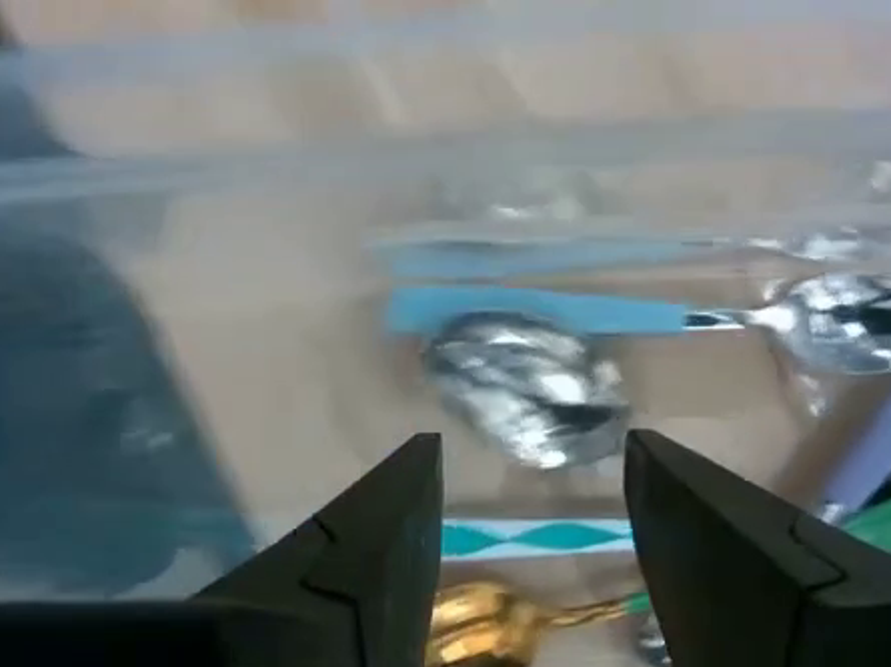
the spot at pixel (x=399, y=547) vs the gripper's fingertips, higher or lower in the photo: lower
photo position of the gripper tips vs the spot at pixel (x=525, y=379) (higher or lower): lower
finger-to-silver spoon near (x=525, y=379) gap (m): 0.106
